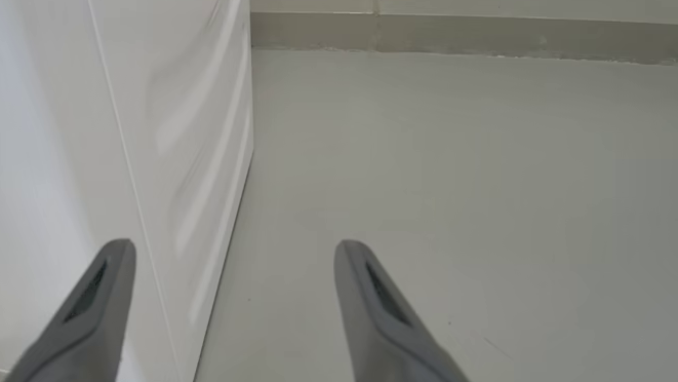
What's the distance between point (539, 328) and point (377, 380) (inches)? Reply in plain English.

I get 21 inches.

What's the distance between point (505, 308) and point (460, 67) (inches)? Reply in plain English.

I get 21 inches.

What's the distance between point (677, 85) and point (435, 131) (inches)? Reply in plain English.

I get 18 inches.

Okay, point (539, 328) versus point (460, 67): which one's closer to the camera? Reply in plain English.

Point (539, 328) sits closer.

